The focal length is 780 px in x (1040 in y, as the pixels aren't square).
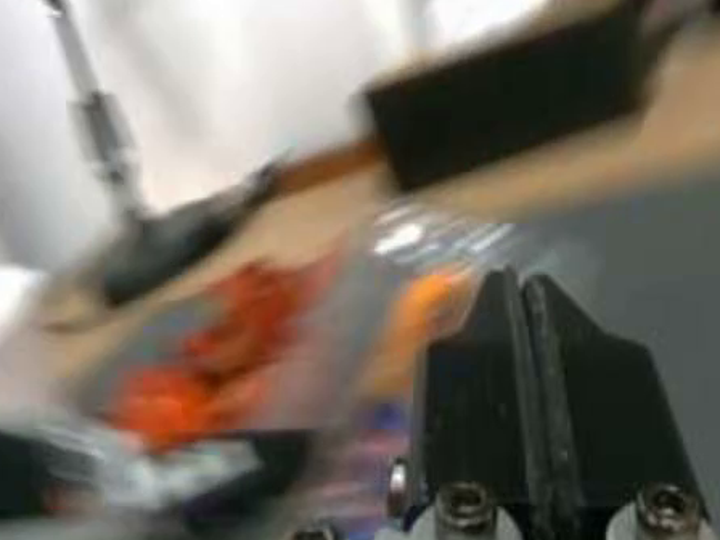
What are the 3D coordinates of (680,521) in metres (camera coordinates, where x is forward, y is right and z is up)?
(0.084, 0.036, -0.022)

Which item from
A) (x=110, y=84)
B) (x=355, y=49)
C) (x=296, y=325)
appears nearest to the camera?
(x=296, y=325)

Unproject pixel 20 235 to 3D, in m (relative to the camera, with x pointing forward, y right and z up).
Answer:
(1.180, -0.484, 0.036)

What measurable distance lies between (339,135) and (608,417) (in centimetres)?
76.1

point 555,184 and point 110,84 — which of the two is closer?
point 555,184

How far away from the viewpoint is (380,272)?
544 mm

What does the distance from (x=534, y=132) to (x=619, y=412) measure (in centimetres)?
51.6

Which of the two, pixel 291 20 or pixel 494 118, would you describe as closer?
pixel 494 118

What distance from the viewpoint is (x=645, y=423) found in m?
0.102

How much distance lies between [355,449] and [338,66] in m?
0.507

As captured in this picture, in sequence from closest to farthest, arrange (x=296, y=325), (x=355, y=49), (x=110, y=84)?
(x=296, y=325) → (x=355, y=49) → (x=110, y=84)

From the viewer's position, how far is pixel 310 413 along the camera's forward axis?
0.422 meters

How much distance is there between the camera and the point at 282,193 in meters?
0.797

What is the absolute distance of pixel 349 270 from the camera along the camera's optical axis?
0.565 meters

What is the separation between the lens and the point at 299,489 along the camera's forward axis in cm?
36.5

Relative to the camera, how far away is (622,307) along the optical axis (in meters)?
0.390

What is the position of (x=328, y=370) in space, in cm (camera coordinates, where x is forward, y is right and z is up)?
(45.3, -1.7, -4.4)

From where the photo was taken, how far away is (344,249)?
0.604m

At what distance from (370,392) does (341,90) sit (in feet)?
1.523

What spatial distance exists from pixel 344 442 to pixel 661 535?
0.308 meters

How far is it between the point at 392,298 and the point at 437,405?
0.392 metres

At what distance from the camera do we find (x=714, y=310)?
0.361 metres

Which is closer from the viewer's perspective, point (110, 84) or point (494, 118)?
point (494, 118)
